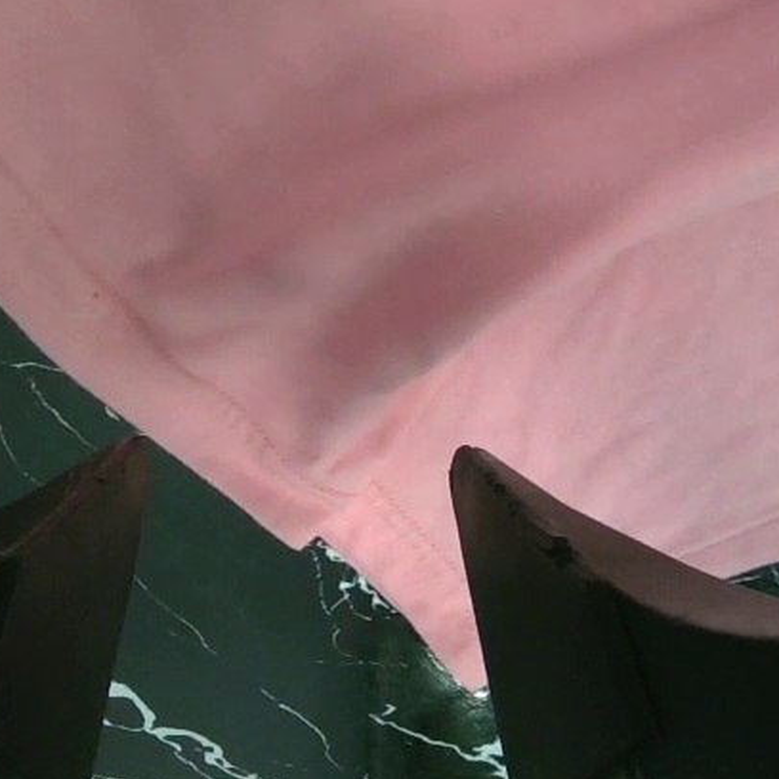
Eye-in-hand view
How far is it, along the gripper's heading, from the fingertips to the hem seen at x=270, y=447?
2.2cm
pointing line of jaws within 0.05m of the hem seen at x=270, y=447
Yes
